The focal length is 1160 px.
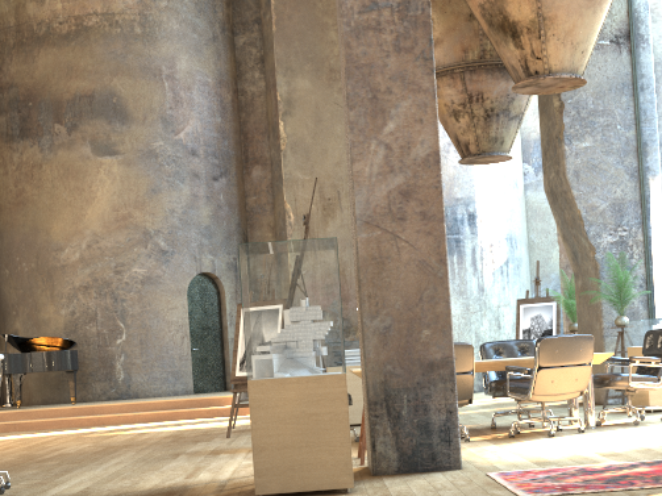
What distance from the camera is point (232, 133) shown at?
23.1 meters

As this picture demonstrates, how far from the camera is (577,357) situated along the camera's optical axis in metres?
10.1

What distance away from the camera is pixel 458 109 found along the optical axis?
17187 millimetres

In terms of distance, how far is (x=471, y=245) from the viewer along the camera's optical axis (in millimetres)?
21699

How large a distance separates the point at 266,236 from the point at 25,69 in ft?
18.0

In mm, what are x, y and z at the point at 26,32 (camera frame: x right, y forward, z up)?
(-5587, 21979, 3933)

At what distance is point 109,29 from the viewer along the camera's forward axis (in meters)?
21.7

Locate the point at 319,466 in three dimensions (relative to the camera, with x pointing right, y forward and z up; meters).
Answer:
(-0.07, 6.86, -1.31)

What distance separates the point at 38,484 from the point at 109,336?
12433mm

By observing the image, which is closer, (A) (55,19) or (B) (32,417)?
(B) (32,417)

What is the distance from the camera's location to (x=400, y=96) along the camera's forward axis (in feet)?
26.3

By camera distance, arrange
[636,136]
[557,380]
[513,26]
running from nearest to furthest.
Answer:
1. [557,380]
2. [513,26]
3. [636,136]

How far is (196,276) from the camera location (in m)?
22.1

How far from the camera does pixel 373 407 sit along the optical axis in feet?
25.6

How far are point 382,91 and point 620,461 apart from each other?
2.98 m

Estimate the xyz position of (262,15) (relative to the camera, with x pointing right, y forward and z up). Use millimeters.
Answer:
(-1351, 23660, 4602)

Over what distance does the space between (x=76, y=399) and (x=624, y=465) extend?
15.4 meters

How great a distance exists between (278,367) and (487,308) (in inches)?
316

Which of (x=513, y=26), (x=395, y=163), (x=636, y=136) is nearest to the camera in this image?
(x=395, y=163)

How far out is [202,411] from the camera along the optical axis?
18604mm

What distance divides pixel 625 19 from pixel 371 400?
863 centimetres

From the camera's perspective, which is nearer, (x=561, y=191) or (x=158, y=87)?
(x=561, y=191)

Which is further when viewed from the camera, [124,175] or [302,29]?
[124,175]
